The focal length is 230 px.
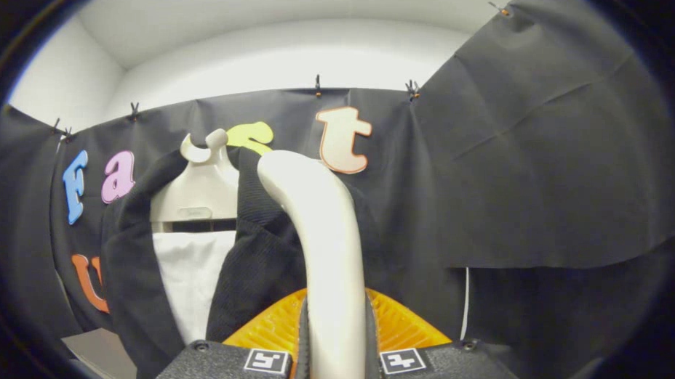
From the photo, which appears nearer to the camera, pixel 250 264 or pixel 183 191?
pixel 250 264

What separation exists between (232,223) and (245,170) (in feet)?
0.221

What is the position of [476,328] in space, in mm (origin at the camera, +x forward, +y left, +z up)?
(561, -488, -554)

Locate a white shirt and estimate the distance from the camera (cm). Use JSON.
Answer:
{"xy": [188, 280], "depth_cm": 19.4}

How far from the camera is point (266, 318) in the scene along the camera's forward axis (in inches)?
3.75

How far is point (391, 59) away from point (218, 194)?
1.109m

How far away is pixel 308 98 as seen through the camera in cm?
84.5

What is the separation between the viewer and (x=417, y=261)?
741mm

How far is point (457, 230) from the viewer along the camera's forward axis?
63.4 cm

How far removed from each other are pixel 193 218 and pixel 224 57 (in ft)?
3.612

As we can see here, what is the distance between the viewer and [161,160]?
24.5 cm

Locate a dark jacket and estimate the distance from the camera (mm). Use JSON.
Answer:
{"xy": [246, 258], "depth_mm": 190}

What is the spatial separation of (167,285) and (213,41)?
143.0 cm

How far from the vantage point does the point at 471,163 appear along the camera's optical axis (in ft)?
1.906

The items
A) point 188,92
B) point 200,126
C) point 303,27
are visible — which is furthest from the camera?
point 303,27

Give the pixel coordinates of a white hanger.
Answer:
[199, 190]

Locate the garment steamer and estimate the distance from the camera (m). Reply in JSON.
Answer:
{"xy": [324, 251], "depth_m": 0.115}

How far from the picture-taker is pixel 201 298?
188 mm

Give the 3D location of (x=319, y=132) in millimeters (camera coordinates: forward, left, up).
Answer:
(804, 63, 231)

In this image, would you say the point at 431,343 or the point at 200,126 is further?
the point at 200,126

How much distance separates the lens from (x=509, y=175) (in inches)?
17.61
